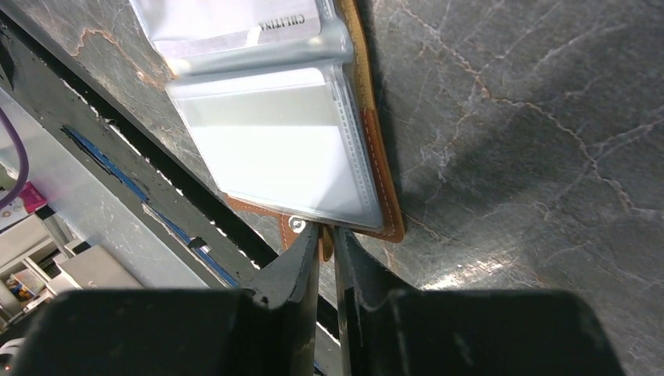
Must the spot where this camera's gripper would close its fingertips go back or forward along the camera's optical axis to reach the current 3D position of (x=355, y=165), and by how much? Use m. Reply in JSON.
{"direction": "back", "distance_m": 0.038}

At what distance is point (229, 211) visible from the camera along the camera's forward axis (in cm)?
23.0

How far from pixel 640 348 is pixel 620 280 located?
1.12 inches

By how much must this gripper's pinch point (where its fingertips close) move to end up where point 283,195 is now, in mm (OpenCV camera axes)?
(-19, -15, -6)

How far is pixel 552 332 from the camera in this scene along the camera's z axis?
3.1 centimetres

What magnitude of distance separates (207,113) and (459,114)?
0.098 m

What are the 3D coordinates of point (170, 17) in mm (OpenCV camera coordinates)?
(-59, -63, 124)

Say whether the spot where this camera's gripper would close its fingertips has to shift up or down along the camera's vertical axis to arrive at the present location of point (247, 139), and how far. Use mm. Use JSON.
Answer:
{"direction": "up", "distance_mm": 37}

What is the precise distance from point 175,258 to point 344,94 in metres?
0.308

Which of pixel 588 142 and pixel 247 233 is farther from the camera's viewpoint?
pixel 247 233

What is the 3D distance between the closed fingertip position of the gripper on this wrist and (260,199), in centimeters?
3.4

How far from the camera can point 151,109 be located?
19.4 cm

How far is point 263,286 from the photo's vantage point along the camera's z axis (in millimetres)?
79

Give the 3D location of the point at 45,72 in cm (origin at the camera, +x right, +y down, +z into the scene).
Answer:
(-21.0, -8.6, 24.8)

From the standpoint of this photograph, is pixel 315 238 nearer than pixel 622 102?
No

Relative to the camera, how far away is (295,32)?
3.91 inches

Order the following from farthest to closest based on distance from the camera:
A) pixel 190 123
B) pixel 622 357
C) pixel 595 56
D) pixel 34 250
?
pixel 34 250 > pixel 190 123 > pixel 622 357 > pixel 595 56

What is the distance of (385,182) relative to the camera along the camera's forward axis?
0.117m

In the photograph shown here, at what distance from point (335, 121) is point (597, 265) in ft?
0.283

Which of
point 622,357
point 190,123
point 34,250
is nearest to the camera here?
point 622,357

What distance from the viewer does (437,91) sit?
9.3 cm

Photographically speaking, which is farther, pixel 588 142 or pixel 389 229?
pixel 389 229

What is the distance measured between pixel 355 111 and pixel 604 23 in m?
0.059

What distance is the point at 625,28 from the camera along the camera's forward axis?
6.5 cm

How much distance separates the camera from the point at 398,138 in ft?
0.357

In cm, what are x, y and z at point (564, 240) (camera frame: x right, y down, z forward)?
(6.8, 1.5, 9.7)

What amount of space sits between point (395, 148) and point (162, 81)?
12.7cm
